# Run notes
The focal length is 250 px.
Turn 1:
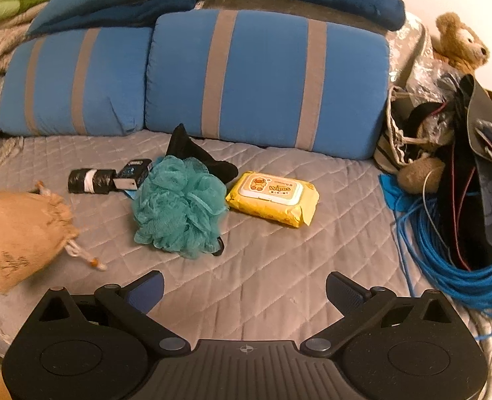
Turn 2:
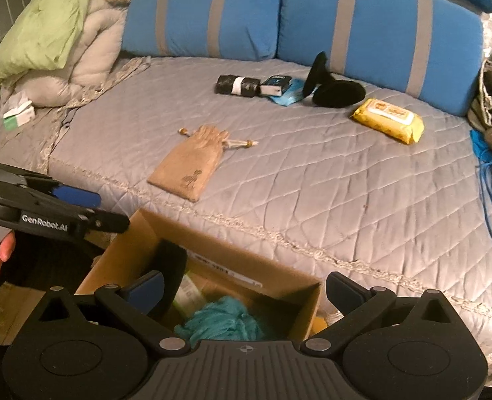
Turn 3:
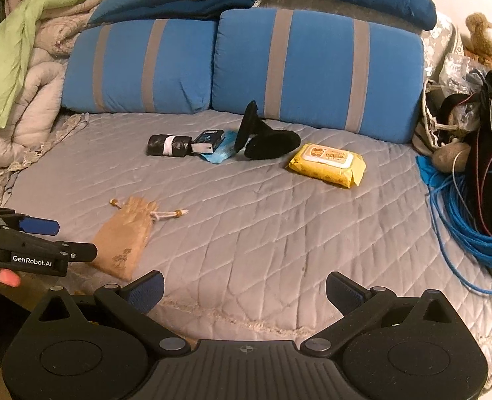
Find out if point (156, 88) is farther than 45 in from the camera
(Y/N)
N
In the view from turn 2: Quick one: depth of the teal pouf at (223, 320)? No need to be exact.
roughly 11 in
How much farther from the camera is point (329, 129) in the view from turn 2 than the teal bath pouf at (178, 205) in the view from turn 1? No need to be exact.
6 in
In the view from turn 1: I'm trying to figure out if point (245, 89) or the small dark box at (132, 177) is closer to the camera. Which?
the small dark box at (132, 177)
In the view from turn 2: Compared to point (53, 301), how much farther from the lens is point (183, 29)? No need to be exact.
roughly 24 in
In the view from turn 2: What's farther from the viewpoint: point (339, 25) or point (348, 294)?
point (339, 25)
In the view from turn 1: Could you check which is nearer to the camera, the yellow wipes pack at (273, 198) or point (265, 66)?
the yellow wipes pack at (273, 198)
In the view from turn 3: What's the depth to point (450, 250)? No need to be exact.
roughly 12 in
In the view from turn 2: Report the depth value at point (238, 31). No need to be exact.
roughly 24 in
